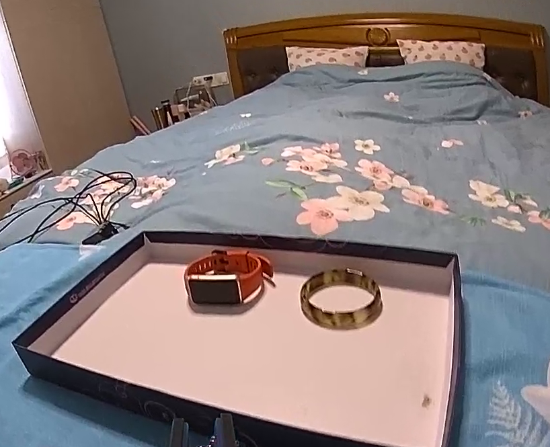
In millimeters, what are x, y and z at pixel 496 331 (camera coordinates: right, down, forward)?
(160, 65, 257)

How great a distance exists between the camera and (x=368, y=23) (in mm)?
1999

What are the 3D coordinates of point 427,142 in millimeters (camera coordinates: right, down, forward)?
(408, -234, 1048)

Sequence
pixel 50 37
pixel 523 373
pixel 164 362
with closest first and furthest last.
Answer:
1. pixel 523 373
2. pixel 164 362
3. pixel 50 37

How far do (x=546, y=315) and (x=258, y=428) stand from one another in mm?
238

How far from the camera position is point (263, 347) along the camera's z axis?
0.27m

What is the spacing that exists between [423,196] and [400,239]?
20.0 centimetres

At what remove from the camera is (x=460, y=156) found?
95.5 cm

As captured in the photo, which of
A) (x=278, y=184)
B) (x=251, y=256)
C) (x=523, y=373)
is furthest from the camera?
(x=278, y=184)

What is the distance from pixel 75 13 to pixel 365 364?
3006mm

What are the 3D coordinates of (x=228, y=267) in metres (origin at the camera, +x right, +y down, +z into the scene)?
(-0.041, 0.039, 0.368)

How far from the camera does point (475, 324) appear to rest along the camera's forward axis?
0.27m

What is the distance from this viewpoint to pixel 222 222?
1.980 feet

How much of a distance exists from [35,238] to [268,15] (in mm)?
2004

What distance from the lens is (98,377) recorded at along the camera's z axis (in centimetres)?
21.8

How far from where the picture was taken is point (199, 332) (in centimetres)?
29.3

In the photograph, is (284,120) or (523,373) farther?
(284,120)

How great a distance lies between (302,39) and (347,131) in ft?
4.62

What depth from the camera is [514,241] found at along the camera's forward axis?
53.2 cm

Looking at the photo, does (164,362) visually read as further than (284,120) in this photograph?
No

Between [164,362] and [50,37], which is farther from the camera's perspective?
[50,37]

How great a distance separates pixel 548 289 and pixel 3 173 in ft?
9.21

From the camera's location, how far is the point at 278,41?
87.52 inches
